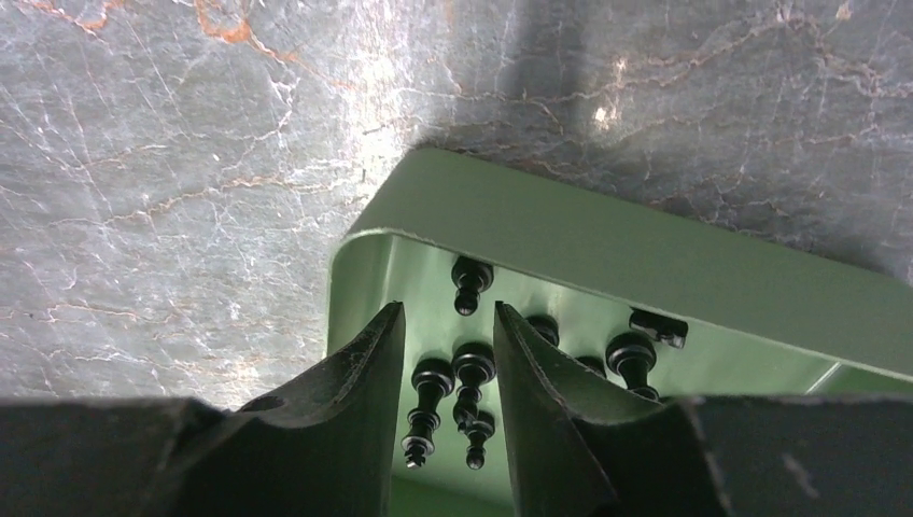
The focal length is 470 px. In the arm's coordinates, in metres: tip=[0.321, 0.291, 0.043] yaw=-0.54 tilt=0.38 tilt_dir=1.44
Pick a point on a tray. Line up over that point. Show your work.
Tray: pixel (603, 242)
Spot straight below the gripper: (456, 283)
Offset right in the image ~ 0.042 m
Offset up in the image ~ 0.033 m
Image right, in the arm's axes = (cos(yaw), sin(yaw)) = (cos(-0.54), sin(-0.54)) = (0.858, -0.514)
Image up, in the arm's axes = (-sin(yaw), cos(yaw)) = (0.514, 0.858)
Move = offset right * image right + offset up * image up = 0.042 * (0.858, -0.514) + 0.033 * (0.514, 0.858) = (0.053, 0.007) m
Target = tip + move = (0.321, 0.291) + (0.053, 0.007) = (0.374, 0.298) m
Distance to move = sqrt(0.053**2 + 0.007**2) = 0.053 m
Already lined up (within 0.02 m)? 0.053 >= 0.02, so no
